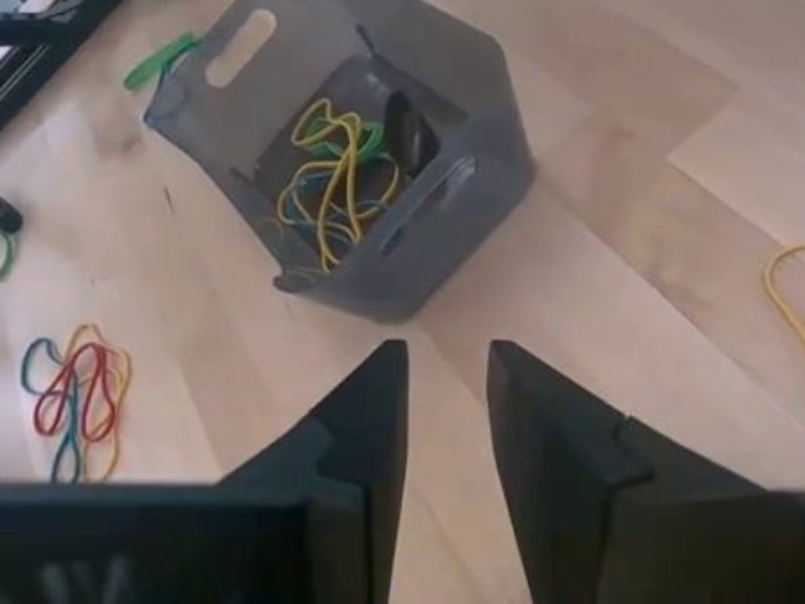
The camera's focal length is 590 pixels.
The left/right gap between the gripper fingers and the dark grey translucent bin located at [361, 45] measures 3.2 cm left.
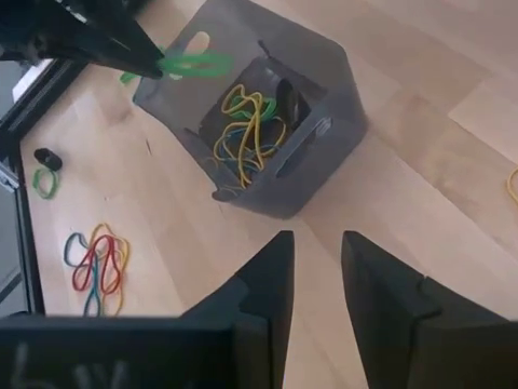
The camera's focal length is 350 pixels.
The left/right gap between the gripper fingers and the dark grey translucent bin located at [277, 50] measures 1.8 cm left.
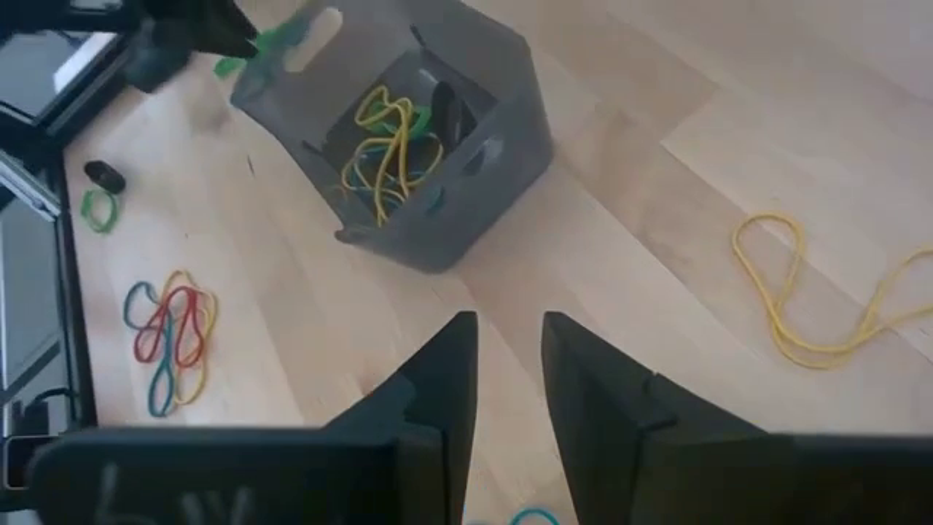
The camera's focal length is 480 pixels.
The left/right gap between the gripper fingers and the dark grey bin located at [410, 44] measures 5.4 cm left.
